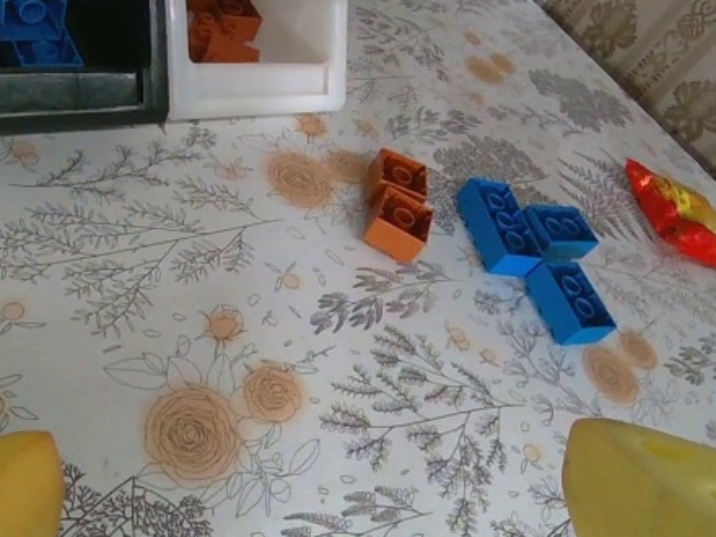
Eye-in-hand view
### please estimate depth for point (83,427)
Tell me briefly.
Seen from the camera, point (83,427) lies at a depth of 0.236 meters.

### dist point (38,7) to point (186,82)? Tell me briefly.
Taking depth into account, point (38,7) and point (186,82) are 0.083 meters apart.

### What distance is point (38,244) from the camera at? Tell me briefly.
The camera is separated from point (38,244) by 0.271 meters.

### Where along the depth axis is point (28,62), counting from the camera? Tell me briefly.
From the viewpoint of this photo, point (28,62) is 0.307 meters away.

### At what distance from the camera does point (388,375) appear? Tell me briefly.
Point (388,375) appears at a camera distance of 0.320 meters.

### Where along the depth axis is point (186,82), counting from the camera? Tell me briefly.
Point (186,82) is at a depth of 0.316 meters.

### Let me know the depth of point (539,451). Tell me briefly.
Point (539,451) has a depth from the camera of 0.336 meters.

### Say how far point (83,427) is from point (388,375). Tell me briefly.
As the crow flies, point (83,427) to point (388,375) is 0.146 meters.

